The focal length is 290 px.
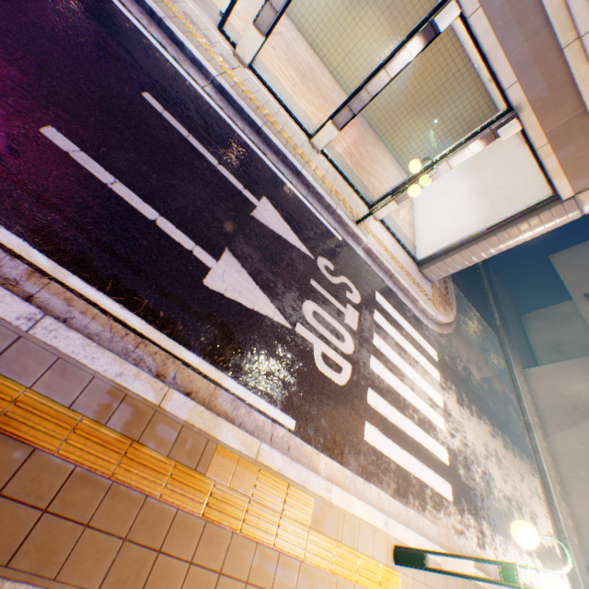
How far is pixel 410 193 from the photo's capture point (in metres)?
7.20

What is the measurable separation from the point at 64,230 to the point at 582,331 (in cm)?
2630

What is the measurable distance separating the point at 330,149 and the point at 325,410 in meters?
8.26

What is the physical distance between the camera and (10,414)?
2.37 m

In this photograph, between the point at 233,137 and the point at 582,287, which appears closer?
the point at 233,137

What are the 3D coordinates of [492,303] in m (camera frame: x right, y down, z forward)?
(11.93, 0.53, 17.72)

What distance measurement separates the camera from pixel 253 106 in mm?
7301

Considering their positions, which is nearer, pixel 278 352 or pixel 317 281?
pixel 278 352

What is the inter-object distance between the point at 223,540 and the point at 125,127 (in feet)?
18.8

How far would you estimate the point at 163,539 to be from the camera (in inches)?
107

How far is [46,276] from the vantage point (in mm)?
3111

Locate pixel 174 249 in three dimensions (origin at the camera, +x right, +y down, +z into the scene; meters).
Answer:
(-1.76, -0.65, 4.31)

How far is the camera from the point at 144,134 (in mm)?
4809

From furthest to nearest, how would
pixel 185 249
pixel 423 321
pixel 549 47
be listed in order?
1. pixel 423 321
2. pixel 549 47
3. pixel 185 249

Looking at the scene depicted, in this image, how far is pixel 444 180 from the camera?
1346 centimetres

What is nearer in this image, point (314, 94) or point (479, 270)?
point (314, 94)

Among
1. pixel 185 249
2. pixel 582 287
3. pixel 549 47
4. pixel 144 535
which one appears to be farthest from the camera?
pixel 582 287

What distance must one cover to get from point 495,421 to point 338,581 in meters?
9.47

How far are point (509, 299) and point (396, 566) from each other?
2399cm

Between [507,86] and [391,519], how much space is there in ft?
30.5

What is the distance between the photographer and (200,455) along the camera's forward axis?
10.6 feet

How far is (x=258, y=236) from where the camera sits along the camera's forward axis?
18.8 feet

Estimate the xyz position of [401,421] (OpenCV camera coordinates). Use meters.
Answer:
(2.36, 2.81, 6.49)
